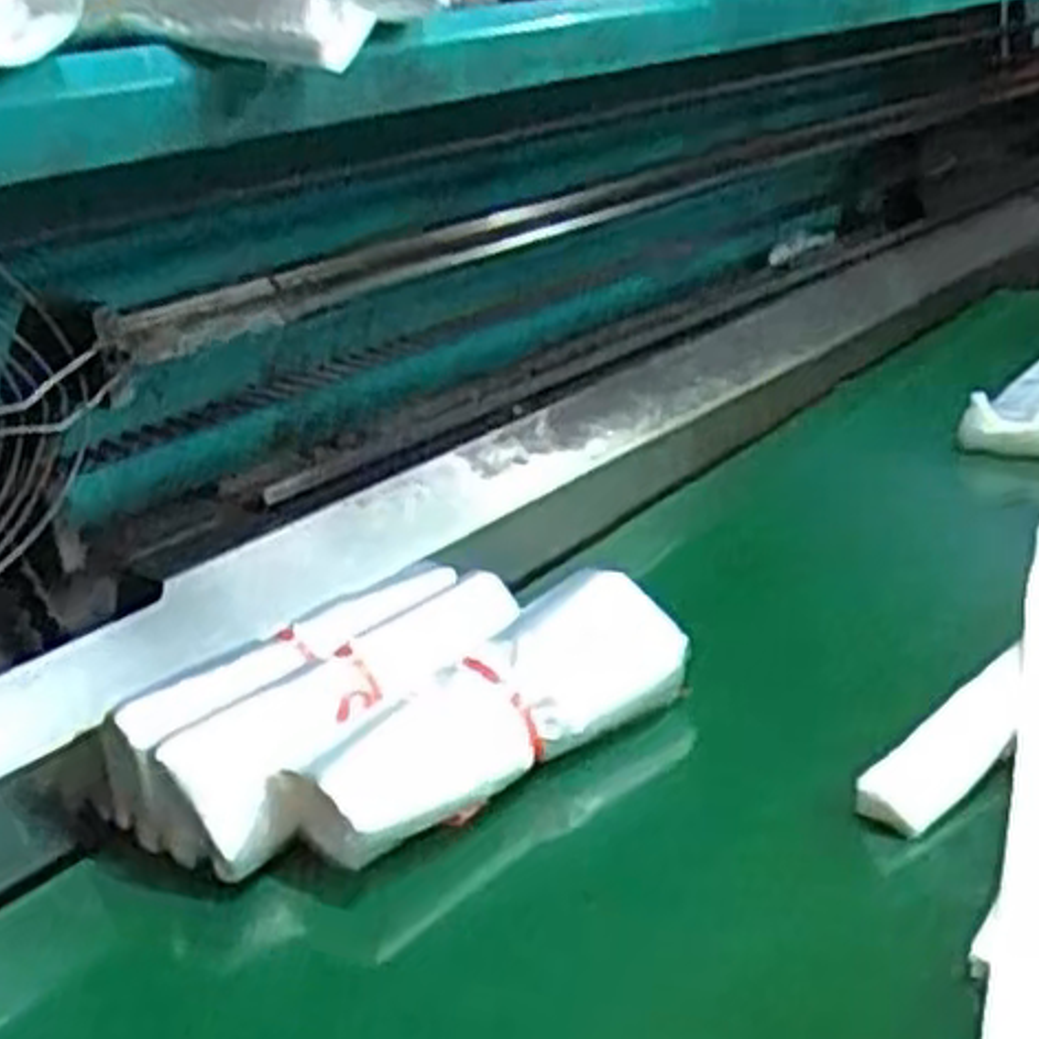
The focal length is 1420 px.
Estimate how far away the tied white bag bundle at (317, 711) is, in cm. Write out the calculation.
Edge pixels: (154, 852), (440, 567)
Real size ≈ 19.2 cm
Size in the image = √((440 - 154)² + (852 - 567)²) = 404 px
Depth = focal length × real size / size in the image = 1420 × 19.2 / 404 = 67.5 cm
